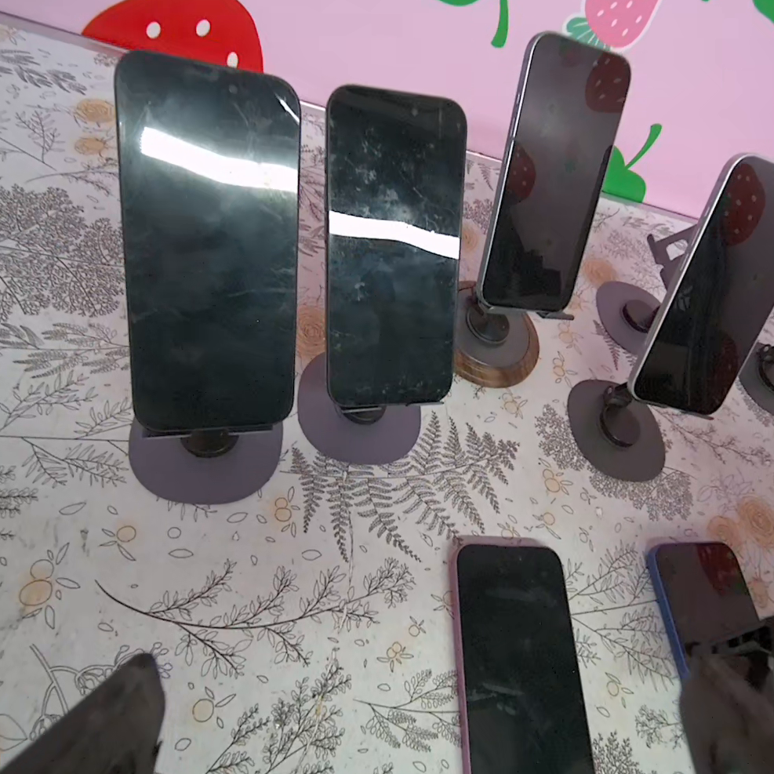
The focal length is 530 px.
Is the slim phone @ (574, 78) lost if only the left half of the frame is kept? Format: JSON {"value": "yes"}
A hand reaching in from which edge of the photo is less likely to knock the slim phone, left or right? Format: JSON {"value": "left"}
